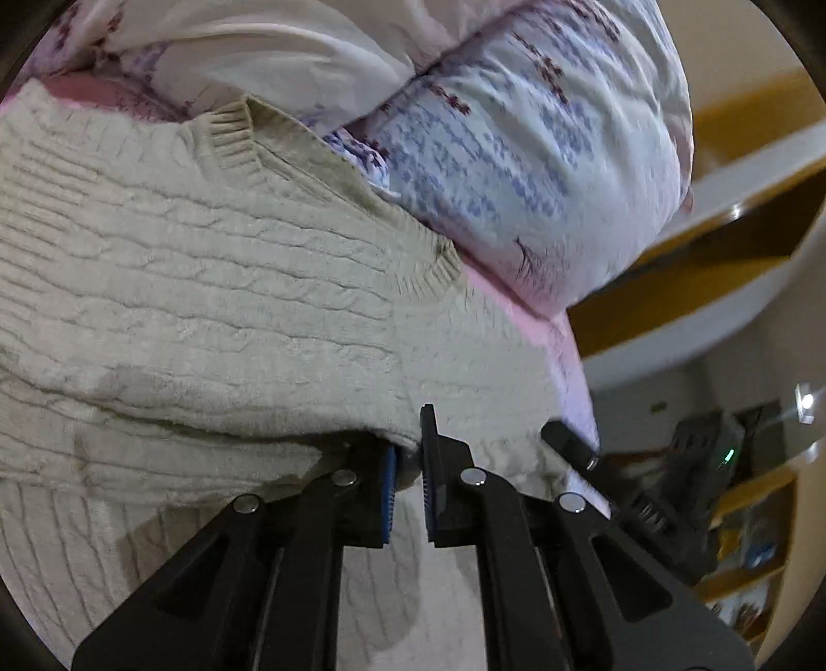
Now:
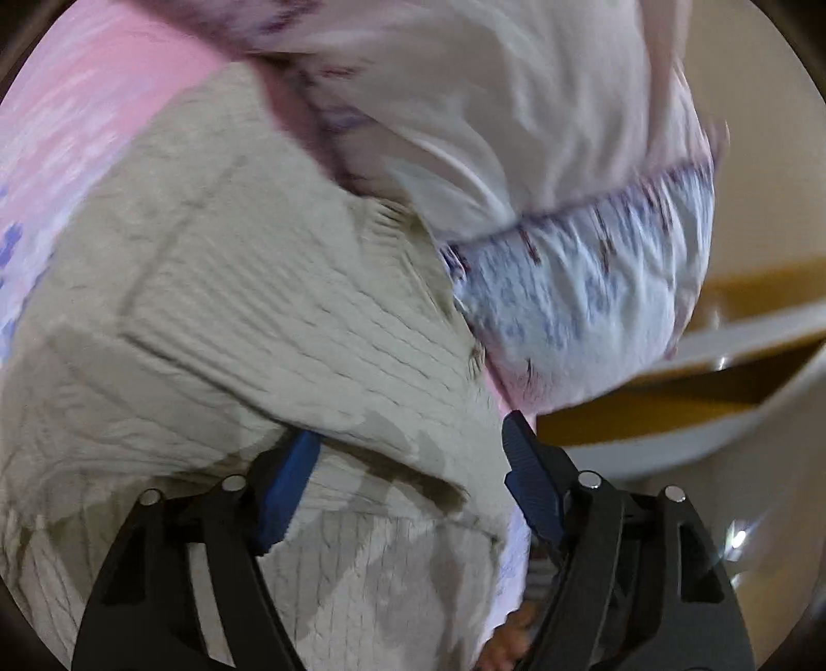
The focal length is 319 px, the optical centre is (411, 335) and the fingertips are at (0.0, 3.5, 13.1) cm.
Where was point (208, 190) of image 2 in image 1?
out of view
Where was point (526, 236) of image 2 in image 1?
[440, 89]
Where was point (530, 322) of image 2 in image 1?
[494, 189]
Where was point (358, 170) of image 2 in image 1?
[182, 98]
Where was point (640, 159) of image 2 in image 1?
out of view
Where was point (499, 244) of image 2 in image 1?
[411, 110]
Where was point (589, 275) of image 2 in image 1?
[542, 107]
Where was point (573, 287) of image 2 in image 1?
[528, 126]
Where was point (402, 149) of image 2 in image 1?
[205, 50]
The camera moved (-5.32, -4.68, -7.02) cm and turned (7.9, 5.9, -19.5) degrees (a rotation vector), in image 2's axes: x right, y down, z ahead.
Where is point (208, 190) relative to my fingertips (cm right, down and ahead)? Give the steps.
Same point in image 1: out of view, so can't triangulate
Depth ≈ 9.8 cm
Right of the camera ≈ -8.1 cm
Down from the camera ≈ -5.8 cm
From the fingertips = (right, down, depth) − fingertips = (-8.1, -5.8, 9.8) − (0.0, 3.5, 13.1) = (-8.1, -9.3, -3.3) cm
If I closed now, would that point be between the fingertips? no
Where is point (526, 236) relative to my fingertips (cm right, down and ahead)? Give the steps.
Same point in image 1: (440, 89)
Lens distortion: too large to triangulate
Depth ≈ 27.9 cm
Right of the camera ≈ 10.9 cm
Down from the camera ≈ -9.4 cm
From the fingertips = (right, down, depth) − fingertips = (10.9, -9.4, 27.9) − (0.0, 3.5, 13.1) = (10.9, -12.9, 14.8) cm
If I closed now, would that point be between the fingertips? no
